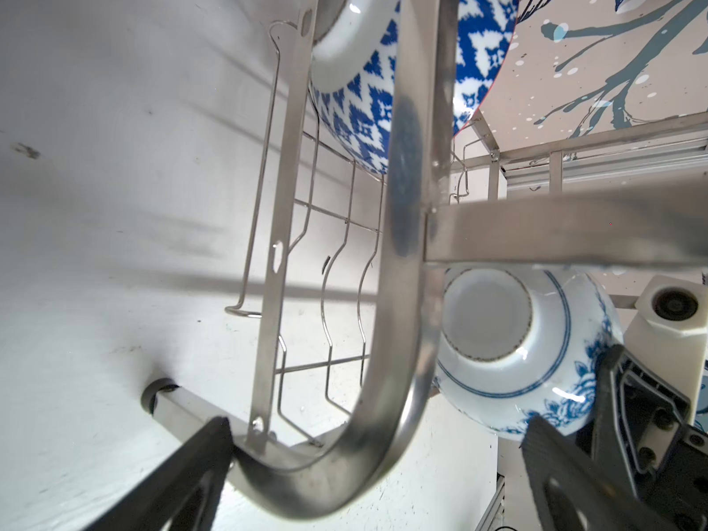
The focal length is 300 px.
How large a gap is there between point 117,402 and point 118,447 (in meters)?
0.020

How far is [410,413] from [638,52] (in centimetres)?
61.1

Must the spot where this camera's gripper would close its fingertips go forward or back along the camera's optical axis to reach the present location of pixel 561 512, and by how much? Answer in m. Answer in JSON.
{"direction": "back", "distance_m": 0.018}

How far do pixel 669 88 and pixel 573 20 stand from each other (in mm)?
242

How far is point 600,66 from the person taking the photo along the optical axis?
427 millimetres

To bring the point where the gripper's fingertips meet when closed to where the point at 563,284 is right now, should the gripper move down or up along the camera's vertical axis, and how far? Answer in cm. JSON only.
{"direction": "up", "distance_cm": 4.0}

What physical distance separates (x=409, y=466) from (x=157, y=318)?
1.094 ft

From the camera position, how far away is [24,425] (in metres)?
0.128

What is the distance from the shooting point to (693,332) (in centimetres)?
17.2

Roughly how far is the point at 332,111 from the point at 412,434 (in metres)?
0.136

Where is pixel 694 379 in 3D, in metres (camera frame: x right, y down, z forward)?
(0.208, 0.065, 0.167)

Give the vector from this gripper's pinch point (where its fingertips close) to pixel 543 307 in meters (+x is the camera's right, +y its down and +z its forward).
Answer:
(0.082, -0.031, 0.039)

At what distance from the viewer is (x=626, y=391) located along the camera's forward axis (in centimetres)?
15.6

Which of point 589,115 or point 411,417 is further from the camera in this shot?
point 589,115

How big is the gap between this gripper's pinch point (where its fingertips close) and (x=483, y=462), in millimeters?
660

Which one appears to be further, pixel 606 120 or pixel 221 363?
pixel 606 120

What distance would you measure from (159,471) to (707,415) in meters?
0.867

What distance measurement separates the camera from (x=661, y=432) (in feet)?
0.492

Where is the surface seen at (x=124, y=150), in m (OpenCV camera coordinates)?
(-0.108, -0.051, 0.148)

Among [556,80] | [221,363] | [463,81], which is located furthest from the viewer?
[556,80]

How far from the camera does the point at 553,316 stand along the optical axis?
0.132 m

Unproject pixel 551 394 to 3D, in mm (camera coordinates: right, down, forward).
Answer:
(91, 55, 131)

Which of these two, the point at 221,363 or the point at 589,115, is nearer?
the point at 221,363

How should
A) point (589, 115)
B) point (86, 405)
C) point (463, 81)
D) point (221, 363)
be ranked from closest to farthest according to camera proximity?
point (463, 81), point (86, 405), point (221, 363), point (589, 115)

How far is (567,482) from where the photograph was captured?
71 millimetres

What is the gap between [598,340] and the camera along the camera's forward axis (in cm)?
13.0

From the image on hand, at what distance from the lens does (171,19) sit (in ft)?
0.530
